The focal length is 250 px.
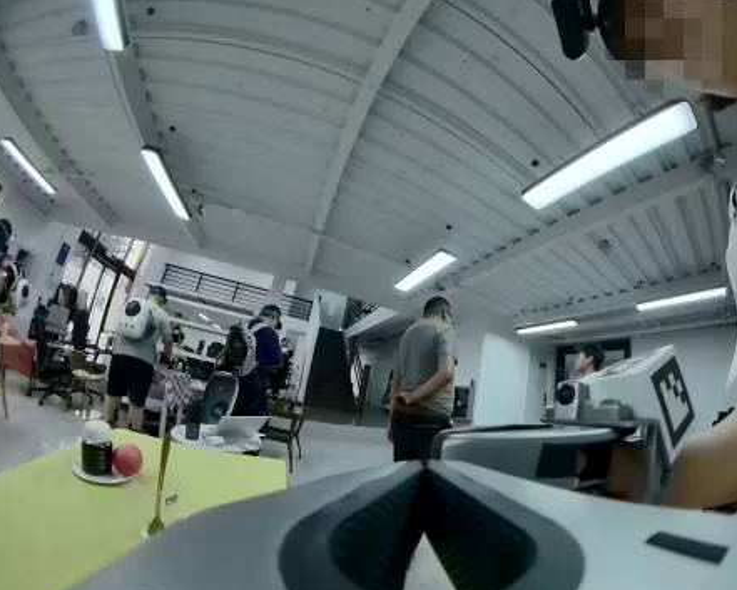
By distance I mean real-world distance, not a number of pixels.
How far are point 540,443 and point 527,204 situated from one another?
2.280 m

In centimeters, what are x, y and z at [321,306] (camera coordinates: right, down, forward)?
(-92.9, 22.1, 506.9)

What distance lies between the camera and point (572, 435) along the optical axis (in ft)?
0.302

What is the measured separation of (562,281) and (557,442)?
339.9 centimetres

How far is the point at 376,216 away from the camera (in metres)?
2.507

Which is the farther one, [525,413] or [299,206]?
[525,413]

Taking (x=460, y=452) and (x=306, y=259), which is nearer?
(x=460, y=452)

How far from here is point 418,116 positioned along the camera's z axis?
146.8 centimetres

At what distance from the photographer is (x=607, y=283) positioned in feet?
7.546

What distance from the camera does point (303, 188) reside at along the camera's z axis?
2.331 metres

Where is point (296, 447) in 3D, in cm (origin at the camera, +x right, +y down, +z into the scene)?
(-90.4, 172.9, 262.3)

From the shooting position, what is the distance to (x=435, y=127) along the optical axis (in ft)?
4.953

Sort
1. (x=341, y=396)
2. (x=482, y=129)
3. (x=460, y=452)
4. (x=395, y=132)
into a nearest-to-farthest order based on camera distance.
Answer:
1. (x=460, y=452)
2. (x=482, y=129)
3. (x=395, y=132)
4. (x=341, y=396)

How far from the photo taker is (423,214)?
7.635ft

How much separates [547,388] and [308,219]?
4.697 metres

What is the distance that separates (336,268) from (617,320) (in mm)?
4361

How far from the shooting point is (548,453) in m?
0.090
